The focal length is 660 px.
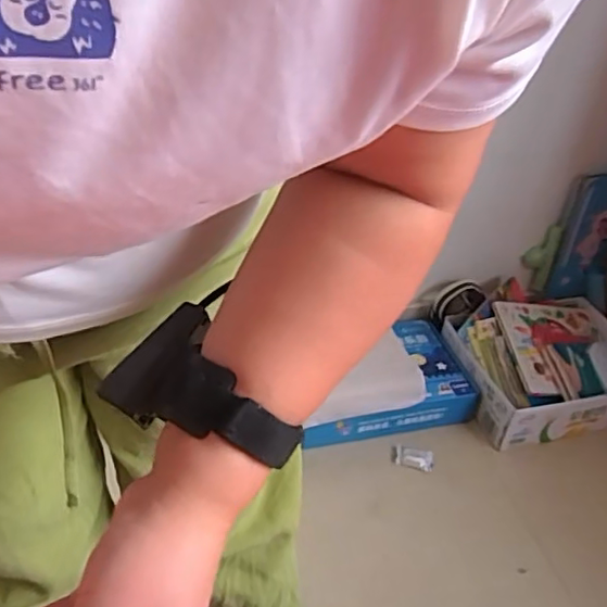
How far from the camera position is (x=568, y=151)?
128.5cm

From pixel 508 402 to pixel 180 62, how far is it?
1094mm

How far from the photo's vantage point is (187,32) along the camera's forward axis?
173 mm

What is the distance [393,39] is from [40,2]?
3.77 inches

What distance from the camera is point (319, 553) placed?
1.019 m

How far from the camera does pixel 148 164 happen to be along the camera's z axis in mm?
203

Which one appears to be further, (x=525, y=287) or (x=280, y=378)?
(x=525, y=287)

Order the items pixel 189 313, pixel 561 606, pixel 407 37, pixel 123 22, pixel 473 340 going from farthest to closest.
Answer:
1. pixel 473 340
2. pixel 561 606
3. pixel 189 313
4. pixel 407 37
5. pixel 123 22

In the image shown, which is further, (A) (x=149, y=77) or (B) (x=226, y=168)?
(B) (x=226, y=168)

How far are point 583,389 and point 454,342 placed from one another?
253 mm

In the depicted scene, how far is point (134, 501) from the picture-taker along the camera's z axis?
1.020 ft

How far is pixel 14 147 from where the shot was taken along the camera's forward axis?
184 millimetres

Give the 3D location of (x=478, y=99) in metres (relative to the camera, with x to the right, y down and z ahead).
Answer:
(0.065, -0.076, 0.244)

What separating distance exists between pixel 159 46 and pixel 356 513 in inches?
38.79

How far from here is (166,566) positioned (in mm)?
295

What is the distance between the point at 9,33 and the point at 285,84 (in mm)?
73

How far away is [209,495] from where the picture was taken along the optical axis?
0.998 feet

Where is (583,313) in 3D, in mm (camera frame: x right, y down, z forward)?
(610, 21, 1425)

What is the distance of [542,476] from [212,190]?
113.6cm

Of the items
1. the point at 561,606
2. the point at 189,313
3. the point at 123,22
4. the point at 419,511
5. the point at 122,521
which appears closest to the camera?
the point at 123,22

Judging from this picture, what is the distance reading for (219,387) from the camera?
313 mm

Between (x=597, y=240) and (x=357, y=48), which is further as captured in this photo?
(x=597, y=240)

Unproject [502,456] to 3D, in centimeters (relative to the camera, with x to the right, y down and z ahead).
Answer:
(36.8, 28.3, 121.7)
